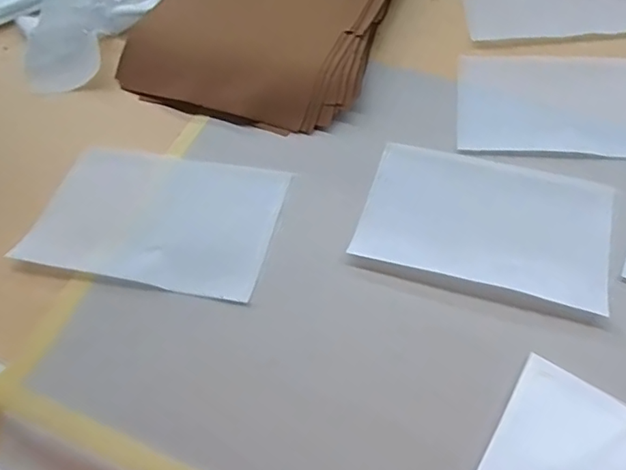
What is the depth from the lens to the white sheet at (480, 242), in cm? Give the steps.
Opposite edges: (368, 193), (610, 254)
Physical span across the view ≈ 18.7 cm
Apparent span = √((610 − 368)² + (254 − 193)²) = 250 px
Focal length ≈ 530 px
Depth = focal length × physical span ÷ apparent span = 530 × 18.7 ÷ 250 = 39.6 cm
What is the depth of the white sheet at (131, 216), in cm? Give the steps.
Opposite edges: (6, 255), (290, 174)
Physical span across the view ≈ 22.2 cm
Apparent span = √((290 − 6)² + (255 − 174)²) = 295 px
Depth = focal length × physical span ÷ apparent span = 530 × 22.2 ÷ 295 = 39.9 cm
